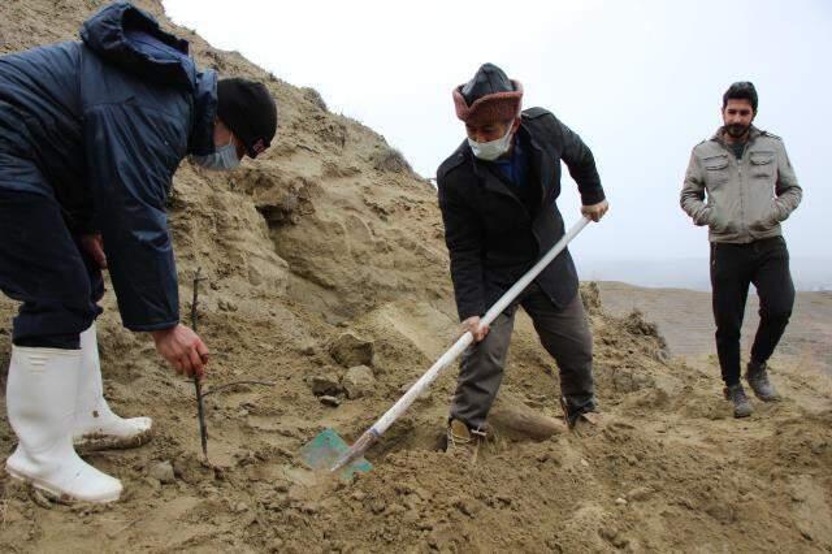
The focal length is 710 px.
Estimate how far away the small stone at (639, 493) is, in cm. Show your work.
Edge pixels: (626, 494), (652, 493)
Real size: about 11.0 cm
Size in the image = sqrt((652 - 626)^2 + (494 - 493)^2) = 26 px
Depth = focal length * real size / size in the image = 710 * 11.0 / 26 = 300.4 cm
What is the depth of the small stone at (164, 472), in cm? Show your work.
Edge pixels: (149, 472), (174, 472)
Real size: about 9.9 cm
Size in the image = 174 - 149 = 25 px
Depth = focal length * real size / size in the image = 710 * 9.9 / 25 = 281.2 cm
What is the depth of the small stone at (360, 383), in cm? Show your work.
Edge pixels: (341, 381), (376, 381)
Real size: about 20.2 cm
Size in the image = 376 - 341 = 35 px
Depth = focal length * real size / size in the image = 710 * 20.2 / 35 = 409.8 cm
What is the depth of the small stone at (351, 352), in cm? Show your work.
Edge pixels: (327, 349), (374, 349)
Real size: about 29.2 cm
Size in the image = 374 - 327 = 47 px
Depth = focal length * real size / size in the image = 710 * 29.2 / 47 = 441.1 cm
